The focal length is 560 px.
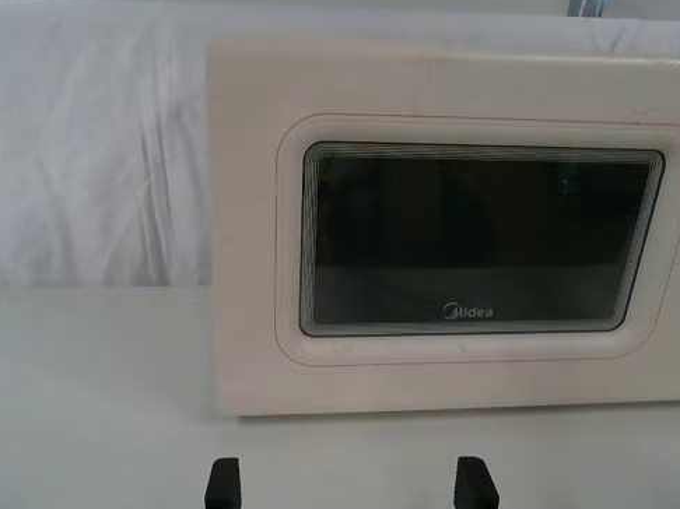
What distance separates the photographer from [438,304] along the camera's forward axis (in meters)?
0.371

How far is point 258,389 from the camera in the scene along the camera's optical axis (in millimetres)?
367

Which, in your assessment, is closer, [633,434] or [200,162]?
[633,434]

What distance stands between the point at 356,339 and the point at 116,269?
423 millimetres

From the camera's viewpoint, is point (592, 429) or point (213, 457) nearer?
point (213, 457)

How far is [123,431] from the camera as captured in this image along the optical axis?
38.0 cm

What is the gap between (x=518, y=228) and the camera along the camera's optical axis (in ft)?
1.185

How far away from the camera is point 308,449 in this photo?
0.368 m

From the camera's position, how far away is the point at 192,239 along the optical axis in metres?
0.678

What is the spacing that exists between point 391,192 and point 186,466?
0.219 meters

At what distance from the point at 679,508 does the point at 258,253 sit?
29.7 centimetres

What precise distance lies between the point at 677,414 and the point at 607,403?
0.051 metres

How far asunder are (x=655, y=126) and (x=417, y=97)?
0.492 feet

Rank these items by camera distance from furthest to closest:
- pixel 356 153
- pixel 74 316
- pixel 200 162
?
pixel 200 162 → pixel 74 316 → pixel 356 153

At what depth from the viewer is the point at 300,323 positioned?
0.357 meters

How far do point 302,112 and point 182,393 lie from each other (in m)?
0.245

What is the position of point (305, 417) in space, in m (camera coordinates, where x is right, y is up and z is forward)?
(-0.025, -0.120, 0.399)

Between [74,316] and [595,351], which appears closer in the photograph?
[595,351]

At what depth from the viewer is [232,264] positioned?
33.4cm

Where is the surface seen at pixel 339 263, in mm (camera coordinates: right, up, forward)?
(-1, -6, 349)

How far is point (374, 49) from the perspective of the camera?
12.05 inches

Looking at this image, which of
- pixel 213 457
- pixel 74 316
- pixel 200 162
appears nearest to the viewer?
pixel 213 457

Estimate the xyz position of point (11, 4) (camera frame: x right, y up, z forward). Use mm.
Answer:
(-352, 268, 590)
